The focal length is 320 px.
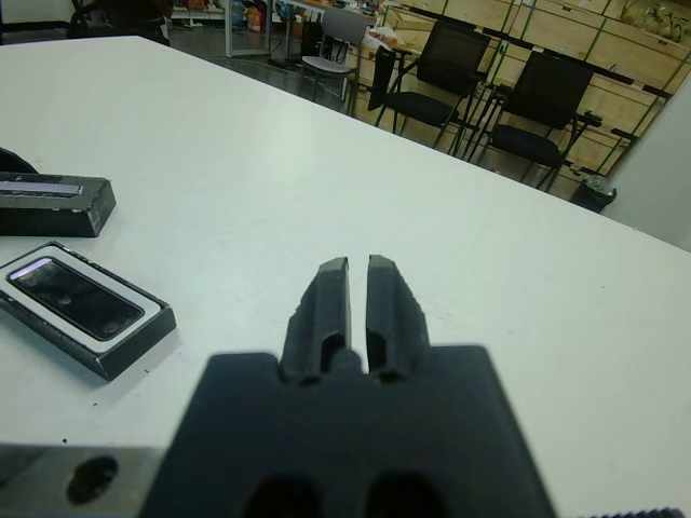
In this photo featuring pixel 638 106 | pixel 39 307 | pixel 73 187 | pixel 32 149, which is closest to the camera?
pixel 39 307

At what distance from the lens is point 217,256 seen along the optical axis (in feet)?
0.931

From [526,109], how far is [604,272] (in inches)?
87.14

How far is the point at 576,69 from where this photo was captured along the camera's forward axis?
6.449 feet

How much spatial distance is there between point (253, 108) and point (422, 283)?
18.95 inches

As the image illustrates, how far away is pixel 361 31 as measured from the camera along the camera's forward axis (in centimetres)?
216.4

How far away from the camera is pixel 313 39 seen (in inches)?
112.61

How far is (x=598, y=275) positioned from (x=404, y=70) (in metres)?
2.327

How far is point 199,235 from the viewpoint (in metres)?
0.300

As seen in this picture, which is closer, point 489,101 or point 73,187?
point 73,187

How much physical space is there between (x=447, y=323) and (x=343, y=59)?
290.7 centimetres

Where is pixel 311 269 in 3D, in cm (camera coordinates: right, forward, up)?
(-4.2, 29.8, 0.7)

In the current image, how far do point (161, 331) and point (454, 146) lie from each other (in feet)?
8.535

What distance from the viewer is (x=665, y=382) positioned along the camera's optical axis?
29.0cm

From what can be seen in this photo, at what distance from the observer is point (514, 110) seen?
2.171 m

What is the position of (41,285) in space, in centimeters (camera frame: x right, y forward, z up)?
(-19.8, 19.7, -0.5)

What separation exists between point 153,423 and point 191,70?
2.503 feet

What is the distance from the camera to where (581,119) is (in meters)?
2.135

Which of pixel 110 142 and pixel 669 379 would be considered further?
pixel 110 142

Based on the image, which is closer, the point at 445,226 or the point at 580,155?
the point at 445,226

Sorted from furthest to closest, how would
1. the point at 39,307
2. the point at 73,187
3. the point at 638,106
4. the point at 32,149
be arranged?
the point at 638,106
the point at 32,149
the point at 73,187
the point at 39,307

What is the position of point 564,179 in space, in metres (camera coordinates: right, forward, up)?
(1.581, 2.433, 0.742)

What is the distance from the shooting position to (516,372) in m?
0.260
